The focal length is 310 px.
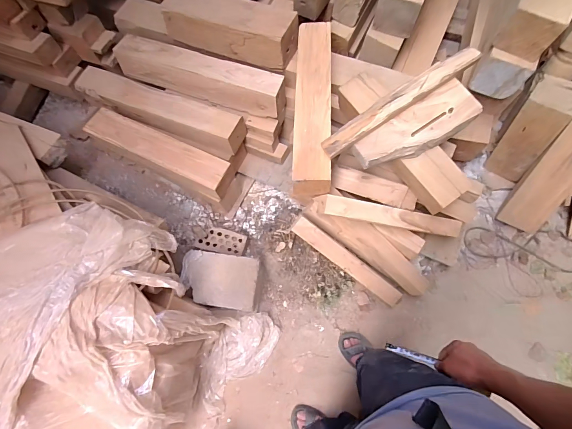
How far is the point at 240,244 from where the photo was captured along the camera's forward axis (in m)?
1.354

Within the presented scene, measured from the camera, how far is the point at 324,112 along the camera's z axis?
3.437 feet

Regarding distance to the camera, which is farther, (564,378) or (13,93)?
(13,93)

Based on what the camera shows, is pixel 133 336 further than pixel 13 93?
No

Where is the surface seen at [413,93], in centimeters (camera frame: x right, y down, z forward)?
(38.8, -36.8, 95.9)

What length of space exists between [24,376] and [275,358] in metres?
0.805

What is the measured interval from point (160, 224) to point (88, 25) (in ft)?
3.382

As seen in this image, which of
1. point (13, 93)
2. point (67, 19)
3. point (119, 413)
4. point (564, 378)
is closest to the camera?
point (119, 413)

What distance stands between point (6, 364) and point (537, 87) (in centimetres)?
189.5

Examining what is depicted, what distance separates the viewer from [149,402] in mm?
904

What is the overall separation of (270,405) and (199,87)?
52.31 inches

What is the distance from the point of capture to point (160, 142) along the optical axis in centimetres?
124.5

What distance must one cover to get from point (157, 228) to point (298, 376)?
79.5 cm

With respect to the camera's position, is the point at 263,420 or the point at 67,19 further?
the point at 67,19

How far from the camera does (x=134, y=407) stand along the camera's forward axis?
0.873 meters

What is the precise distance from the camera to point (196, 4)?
123.1cm

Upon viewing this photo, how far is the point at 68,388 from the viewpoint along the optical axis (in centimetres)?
84.9

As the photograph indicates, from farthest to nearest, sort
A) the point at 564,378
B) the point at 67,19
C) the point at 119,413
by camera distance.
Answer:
the point at 67,19, the point at 564,378, the point at 119,413

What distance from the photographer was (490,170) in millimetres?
1462

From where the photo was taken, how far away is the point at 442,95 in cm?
97.4

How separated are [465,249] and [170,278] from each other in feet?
4.000

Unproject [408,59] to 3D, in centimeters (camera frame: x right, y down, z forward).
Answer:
(54.2, -68.4, 138.7)

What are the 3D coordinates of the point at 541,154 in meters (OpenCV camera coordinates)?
(0.998, -0.234, 1.228)
